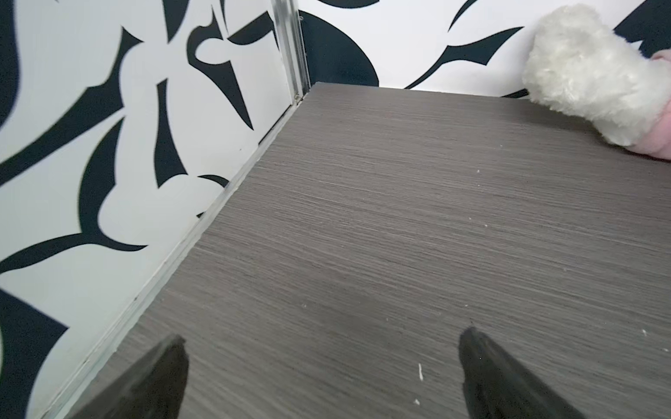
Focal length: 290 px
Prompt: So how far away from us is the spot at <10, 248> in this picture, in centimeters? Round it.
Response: 22

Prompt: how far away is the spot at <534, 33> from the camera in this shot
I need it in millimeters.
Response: 385

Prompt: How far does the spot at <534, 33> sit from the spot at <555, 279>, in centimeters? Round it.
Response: 31

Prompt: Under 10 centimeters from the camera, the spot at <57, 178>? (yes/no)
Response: no

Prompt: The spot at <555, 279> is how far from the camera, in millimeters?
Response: 255

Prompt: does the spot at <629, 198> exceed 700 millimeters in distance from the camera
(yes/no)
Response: no

